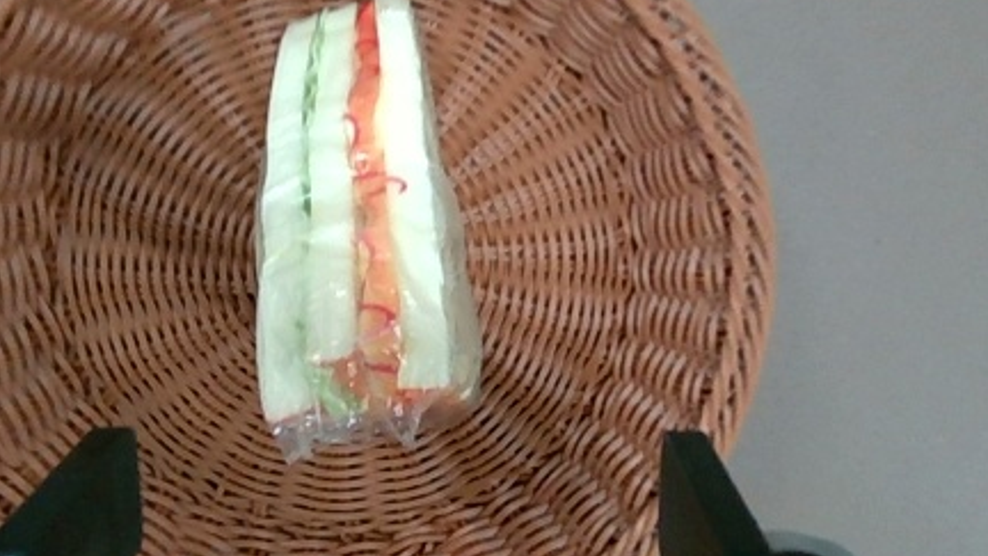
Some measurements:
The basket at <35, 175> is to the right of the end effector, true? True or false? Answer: False.
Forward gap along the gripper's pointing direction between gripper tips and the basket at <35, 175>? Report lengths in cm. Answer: 16.1
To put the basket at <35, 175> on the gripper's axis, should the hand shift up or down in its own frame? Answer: up
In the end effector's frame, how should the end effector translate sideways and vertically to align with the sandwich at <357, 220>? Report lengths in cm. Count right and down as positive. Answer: [-1.9, -2.3]
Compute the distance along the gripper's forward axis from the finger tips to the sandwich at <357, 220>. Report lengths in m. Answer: 0.083
